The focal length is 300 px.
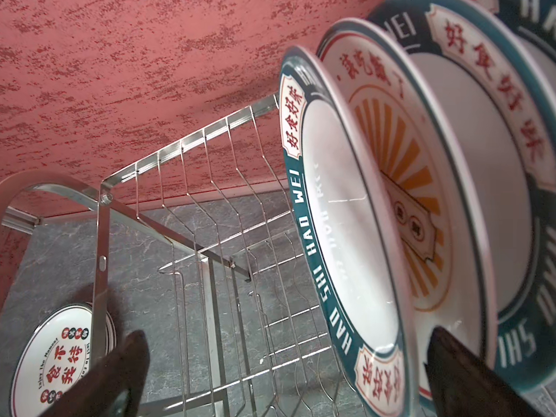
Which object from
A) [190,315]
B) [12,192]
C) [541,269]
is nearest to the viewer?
[541,269]

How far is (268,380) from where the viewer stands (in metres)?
0.485

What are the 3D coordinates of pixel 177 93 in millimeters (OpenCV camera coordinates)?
(-140, -150, 404)

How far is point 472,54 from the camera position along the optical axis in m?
0.100

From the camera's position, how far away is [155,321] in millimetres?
585

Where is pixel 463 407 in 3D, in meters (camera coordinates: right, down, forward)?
(0.050, 0.049, 0.083)

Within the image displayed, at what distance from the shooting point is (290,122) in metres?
0.211

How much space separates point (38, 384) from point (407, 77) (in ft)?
2.503

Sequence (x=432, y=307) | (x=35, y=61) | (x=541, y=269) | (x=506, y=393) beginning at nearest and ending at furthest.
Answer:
(x=506, y=393)
(x=541, y=269)
(x=432, y=307)
(x=35, y=61)

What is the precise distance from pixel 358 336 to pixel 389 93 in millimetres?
134

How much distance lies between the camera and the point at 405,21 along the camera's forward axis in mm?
125

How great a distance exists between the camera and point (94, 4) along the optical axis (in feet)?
0.960

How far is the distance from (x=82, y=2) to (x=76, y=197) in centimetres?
19.5

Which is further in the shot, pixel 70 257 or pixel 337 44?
pixel 70 257

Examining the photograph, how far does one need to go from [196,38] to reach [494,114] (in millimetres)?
320

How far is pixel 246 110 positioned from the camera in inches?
10.22

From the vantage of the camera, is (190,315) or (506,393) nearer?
(506,393)

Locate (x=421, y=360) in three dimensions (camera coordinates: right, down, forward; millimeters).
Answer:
(66, 64, 141)

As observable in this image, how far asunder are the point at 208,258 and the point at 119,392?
13.47 inches

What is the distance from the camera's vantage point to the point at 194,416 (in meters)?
0.501

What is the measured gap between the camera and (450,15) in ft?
0.331

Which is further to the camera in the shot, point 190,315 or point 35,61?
point 190,315

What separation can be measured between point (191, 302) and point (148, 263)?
0.139 m
